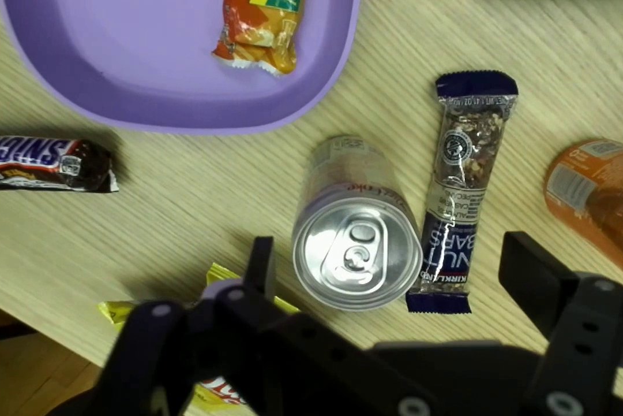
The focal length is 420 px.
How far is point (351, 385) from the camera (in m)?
0.07
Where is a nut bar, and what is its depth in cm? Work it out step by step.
Position in the image: (460, 190)
Endpoints: (445, 314), (479, 71)
Size in the image = √((479 − 445)² + (314 − 71)²) = 245 px
Physical size ≈ 15.8 cm
Distance = focal length × physical size ÷ size in the image = 420 × 15.8 ÷ 245 = 27.1 cm
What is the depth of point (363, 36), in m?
0.24
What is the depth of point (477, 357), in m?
0.09
